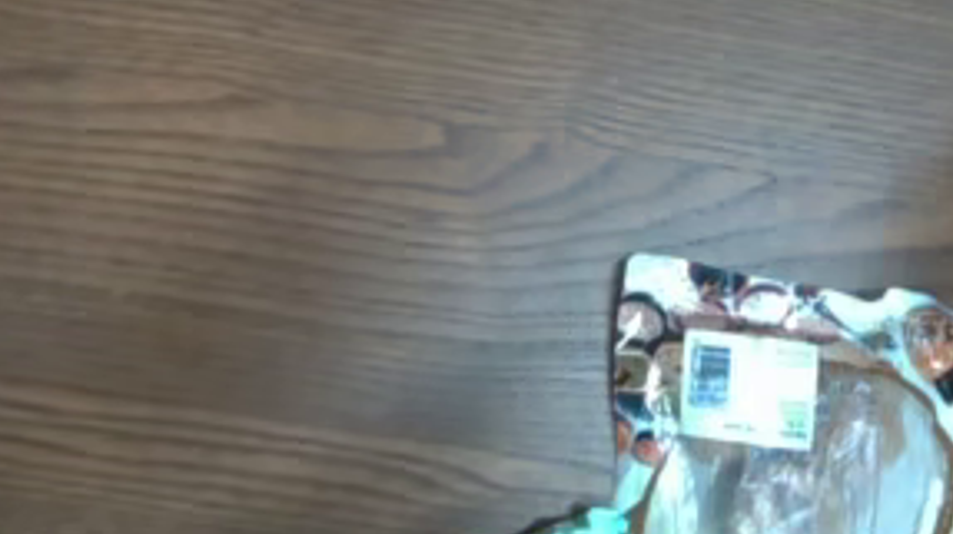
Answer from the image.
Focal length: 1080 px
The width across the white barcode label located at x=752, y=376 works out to 5 cm.
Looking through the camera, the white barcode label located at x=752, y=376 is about 40 cm away.
